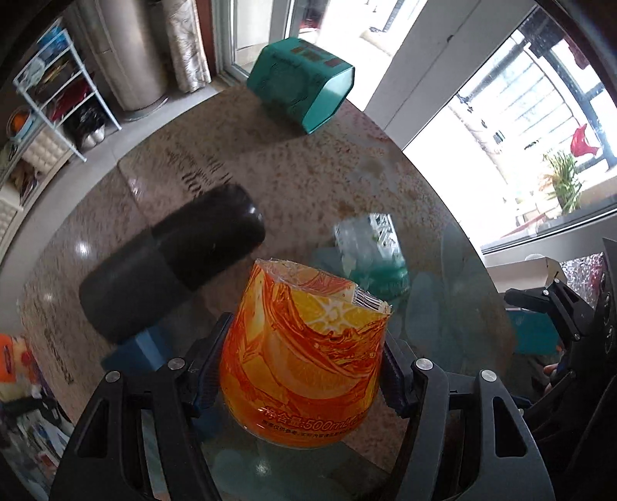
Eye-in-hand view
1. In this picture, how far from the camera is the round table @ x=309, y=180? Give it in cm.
26.5 centimeters.
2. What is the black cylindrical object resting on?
The black cylindrical object is lying on the brown stone-patterned table.
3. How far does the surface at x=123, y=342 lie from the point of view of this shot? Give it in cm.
14.6 centimeters.
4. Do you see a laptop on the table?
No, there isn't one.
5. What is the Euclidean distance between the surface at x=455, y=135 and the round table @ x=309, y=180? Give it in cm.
190.8 centimeters.
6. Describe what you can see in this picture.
Your gripper's black fingers are around an orange container with fruit pictures on it, above a brown table holding a black cylinder and green containers, with shelves on one side and a bright balcony with a plant on the other.
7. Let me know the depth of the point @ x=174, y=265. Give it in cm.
15.9 centimeters.
